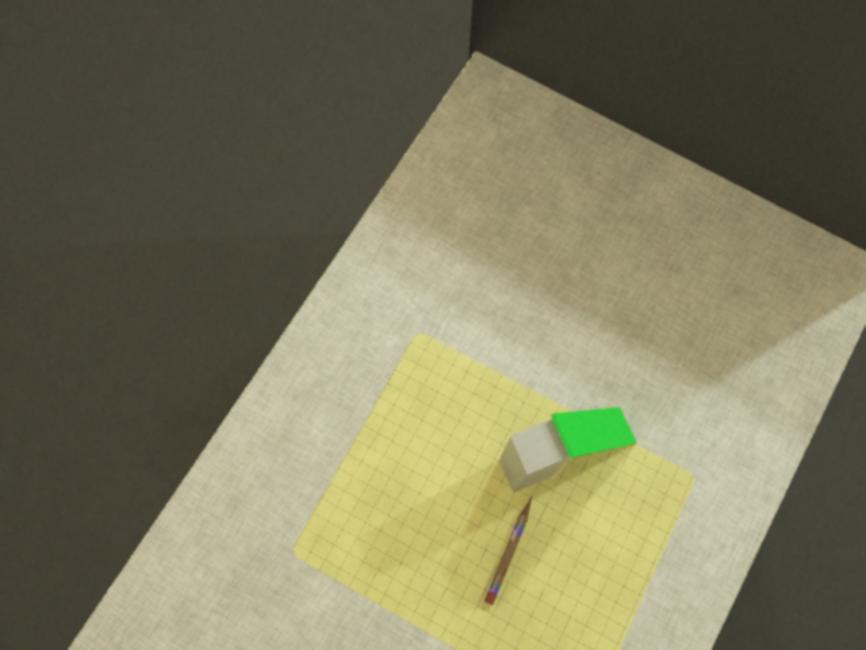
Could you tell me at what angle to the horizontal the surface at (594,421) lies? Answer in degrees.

57 degrees.

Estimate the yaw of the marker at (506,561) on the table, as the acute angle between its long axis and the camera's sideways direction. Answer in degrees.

66 degrees.

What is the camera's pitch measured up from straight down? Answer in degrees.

17 degrees.

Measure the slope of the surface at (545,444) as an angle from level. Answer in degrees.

0 degrees.

